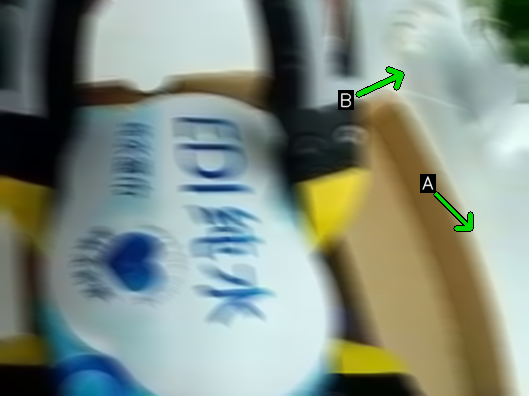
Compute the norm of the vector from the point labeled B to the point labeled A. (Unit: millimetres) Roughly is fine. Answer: roughly 227 millimetres
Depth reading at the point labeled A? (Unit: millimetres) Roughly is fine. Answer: Close to 349 millimetres.
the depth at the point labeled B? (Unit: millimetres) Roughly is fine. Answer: It's 451 millimetres away.
